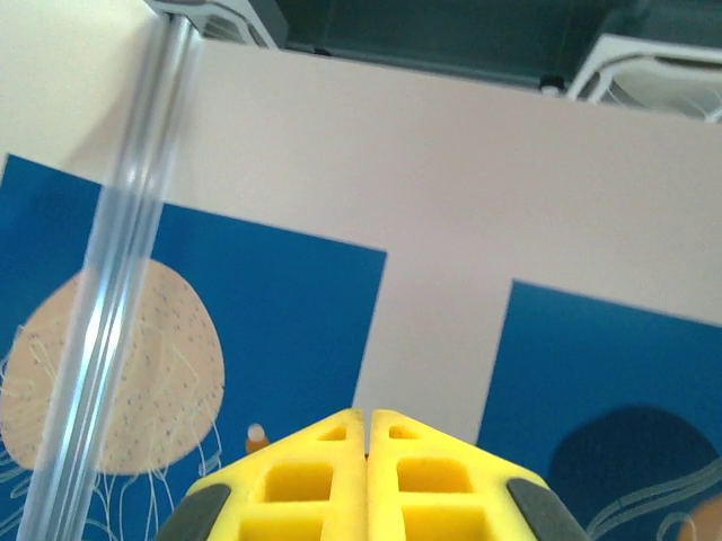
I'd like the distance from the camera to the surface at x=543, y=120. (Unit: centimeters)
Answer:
Somewhere near 42.9 cm.
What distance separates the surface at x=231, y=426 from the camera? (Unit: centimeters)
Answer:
Roughly 45.3 cm from the viewpoint.
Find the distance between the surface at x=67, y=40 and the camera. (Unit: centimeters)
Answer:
Maybe 36.5 cm.
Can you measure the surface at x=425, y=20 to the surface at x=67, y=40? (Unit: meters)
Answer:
I'd say 2.785 m.
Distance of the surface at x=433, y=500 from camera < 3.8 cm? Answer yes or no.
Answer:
No
